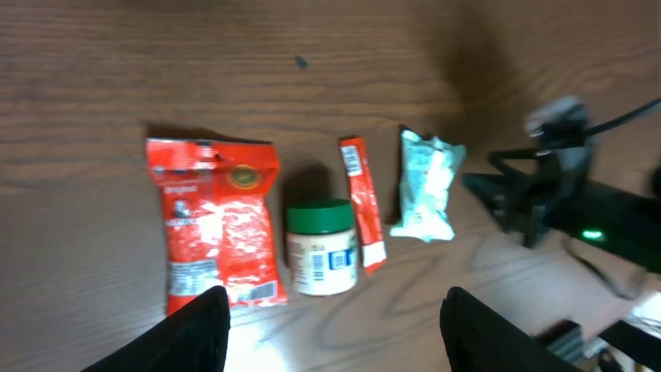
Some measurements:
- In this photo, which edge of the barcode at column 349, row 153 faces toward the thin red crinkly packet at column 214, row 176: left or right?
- left
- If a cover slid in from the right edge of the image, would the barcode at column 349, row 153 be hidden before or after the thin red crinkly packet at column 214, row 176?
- before
